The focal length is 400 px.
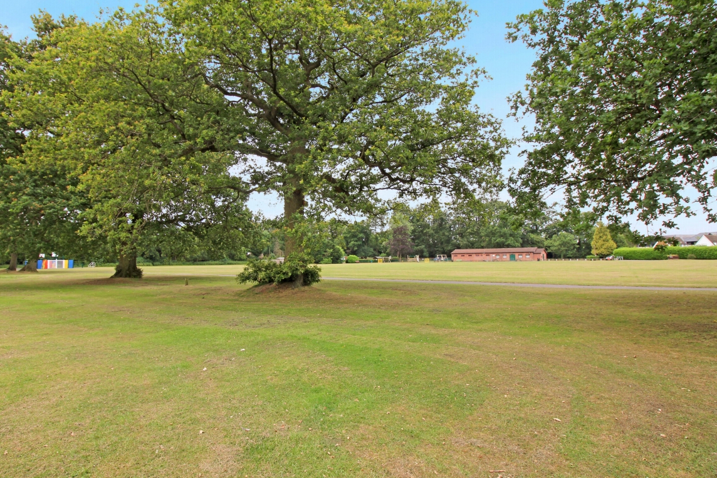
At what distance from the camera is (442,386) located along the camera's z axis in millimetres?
5504

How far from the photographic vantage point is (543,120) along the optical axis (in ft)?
32.1

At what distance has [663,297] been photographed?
49.6ft

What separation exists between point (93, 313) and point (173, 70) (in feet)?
27.4

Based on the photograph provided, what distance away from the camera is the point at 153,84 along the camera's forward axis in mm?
13611

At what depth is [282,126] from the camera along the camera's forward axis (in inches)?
630

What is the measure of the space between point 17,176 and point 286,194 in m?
15.6

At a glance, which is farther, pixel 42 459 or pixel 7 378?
pixel 7 378

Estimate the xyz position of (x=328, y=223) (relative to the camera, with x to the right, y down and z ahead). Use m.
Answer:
(-0.98, -0.49, 13.04)

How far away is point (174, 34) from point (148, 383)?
12158mm

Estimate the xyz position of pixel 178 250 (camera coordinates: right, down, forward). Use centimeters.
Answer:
(-1243, 82, 2715)

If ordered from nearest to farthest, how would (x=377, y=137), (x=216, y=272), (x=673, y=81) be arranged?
(x=673, y=81) → (x=377, y=137) → (x=216, y=272)

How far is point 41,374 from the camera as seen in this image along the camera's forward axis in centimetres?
582

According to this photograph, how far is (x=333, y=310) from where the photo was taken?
12.8 metres

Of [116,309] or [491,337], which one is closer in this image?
[491,337]

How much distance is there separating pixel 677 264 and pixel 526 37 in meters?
47.3

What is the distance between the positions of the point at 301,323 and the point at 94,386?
5.48m

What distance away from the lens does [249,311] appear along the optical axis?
12.6m

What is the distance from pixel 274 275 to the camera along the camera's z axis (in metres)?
16.5

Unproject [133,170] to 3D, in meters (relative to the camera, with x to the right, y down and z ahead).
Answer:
(-7.75, -2.37, 13.51)

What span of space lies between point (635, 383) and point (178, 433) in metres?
5.89

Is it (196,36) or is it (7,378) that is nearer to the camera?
(7,378)

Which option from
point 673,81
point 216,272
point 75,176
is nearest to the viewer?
point 673,81
